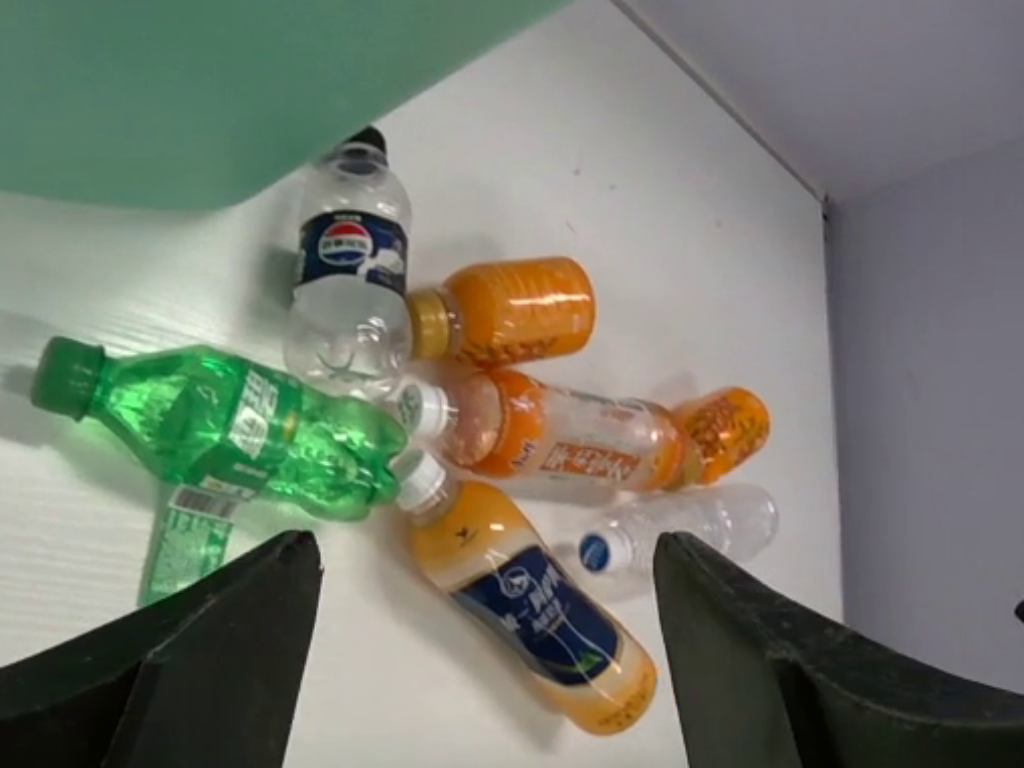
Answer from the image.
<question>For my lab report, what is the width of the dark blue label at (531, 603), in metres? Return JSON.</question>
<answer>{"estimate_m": 0.047}</answer>
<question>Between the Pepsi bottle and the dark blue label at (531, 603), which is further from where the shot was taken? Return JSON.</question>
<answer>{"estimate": "dark blue label"}</answer>
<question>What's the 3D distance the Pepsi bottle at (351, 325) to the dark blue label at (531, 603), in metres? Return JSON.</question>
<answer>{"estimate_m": 0.178}</answer>
